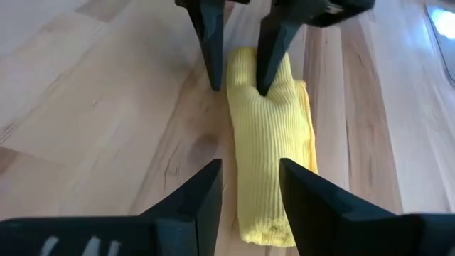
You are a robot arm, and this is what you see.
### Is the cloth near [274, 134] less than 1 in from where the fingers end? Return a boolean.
false

